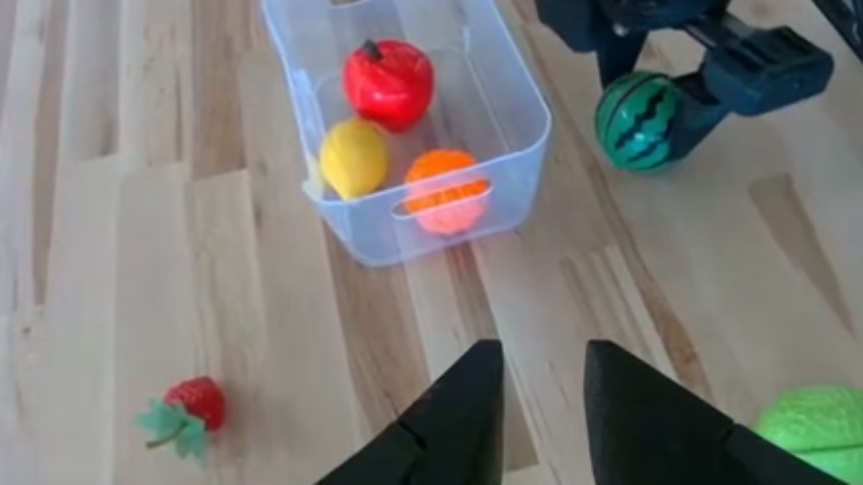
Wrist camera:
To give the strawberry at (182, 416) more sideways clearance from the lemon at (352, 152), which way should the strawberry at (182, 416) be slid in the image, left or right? left
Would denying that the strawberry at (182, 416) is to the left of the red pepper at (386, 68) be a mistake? yes
